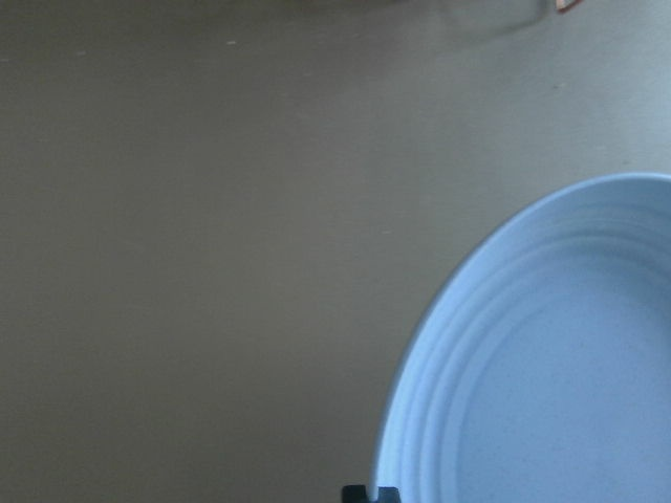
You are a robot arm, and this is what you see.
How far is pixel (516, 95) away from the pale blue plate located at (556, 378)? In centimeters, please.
Roughly 14.6 centimeters in a straight line.

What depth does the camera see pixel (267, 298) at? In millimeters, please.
215 millimeters from the camera.

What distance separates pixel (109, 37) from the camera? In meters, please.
Close to 0.209 meters.

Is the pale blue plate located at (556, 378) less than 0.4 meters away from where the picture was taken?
yep

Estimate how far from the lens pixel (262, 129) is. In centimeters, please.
About 22.1 centimeters.

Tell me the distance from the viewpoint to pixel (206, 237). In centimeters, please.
Approximately 21.2 centimeters.

